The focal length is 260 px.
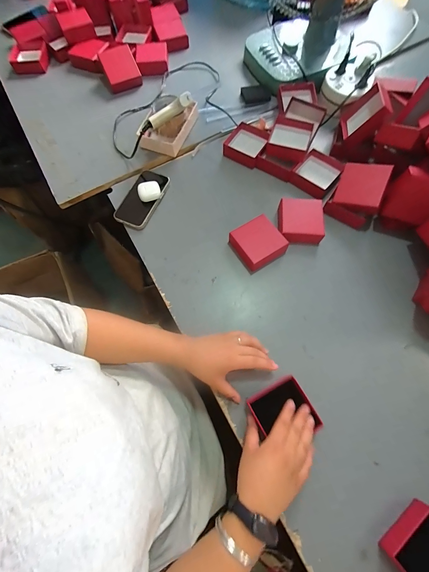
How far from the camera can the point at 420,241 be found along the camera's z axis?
0.53 meters

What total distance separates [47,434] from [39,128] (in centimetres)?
78.7

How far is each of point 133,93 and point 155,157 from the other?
0.864 feet

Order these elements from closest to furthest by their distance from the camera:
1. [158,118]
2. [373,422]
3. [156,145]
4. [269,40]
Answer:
[373,422]
[158,118]
[156,145]
[269,40]

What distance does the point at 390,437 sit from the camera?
1.405 feet

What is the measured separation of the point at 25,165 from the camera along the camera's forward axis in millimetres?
922

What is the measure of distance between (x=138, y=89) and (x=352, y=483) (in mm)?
1035

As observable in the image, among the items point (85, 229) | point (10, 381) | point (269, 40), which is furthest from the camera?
point (85, 229)

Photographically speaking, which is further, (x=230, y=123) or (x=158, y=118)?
(x=230, y=123)

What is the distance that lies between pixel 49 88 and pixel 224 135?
0.59m

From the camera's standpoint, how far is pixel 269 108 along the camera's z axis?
702 millimetres

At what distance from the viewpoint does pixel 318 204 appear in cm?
54.2

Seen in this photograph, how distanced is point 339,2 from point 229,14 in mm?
528

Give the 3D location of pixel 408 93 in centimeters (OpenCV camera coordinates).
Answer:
(43.5, -43.2, 57.6)

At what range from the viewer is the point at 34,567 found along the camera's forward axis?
182 millimetres

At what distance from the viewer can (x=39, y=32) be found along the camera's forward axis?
0.81 meters

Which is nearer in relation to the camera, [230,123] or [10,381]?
[10,381]

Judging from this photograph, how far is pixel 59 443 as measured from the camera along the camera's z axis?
24.3 centimetres

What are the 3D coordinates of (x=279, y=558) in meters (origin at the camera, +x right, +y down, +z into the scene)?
(0.121, 0.505, 0.476)

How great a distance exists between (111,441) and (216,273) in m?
0.34

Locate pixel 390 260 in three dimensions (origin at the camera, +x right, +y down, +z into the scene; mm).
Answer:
(356, -52, 519)

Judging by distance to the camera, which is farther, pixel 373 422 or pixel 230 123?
pixel 230 123

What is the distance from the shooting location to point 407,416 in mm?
432
